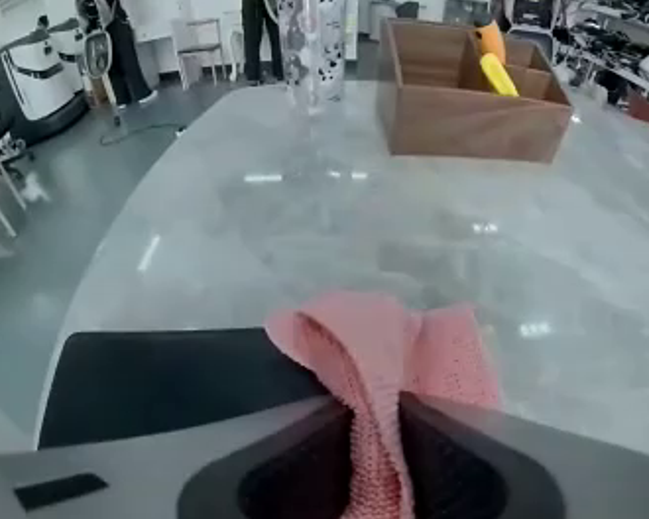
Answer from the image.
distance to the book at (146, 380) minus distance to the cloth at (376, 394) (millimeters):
46
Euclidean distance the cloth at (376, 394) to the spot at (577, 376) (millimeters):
129
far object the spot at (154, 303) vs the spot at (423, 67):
spot at (423, 67)
